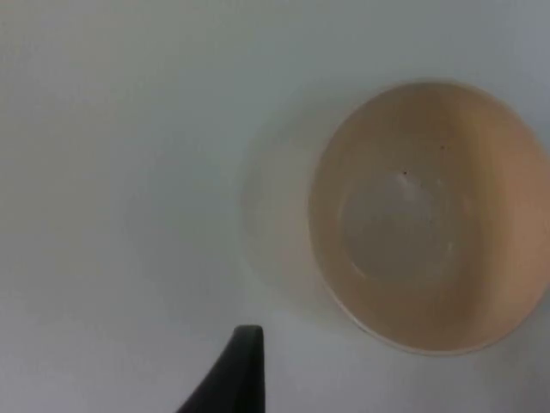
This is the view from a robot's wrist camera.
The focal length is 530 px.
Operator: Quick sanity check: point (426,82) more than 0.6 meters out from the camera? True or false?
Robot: False.
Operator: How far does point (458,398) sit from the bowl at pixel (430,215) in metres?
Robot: 0.117 meters.
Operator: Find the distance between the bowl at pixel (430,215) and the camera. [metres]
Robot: 0.345 meters.
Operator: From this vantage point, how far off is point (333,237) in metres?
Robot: 0.330 meters.
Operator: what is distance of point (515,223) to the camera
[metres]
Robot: 0.312 meters.
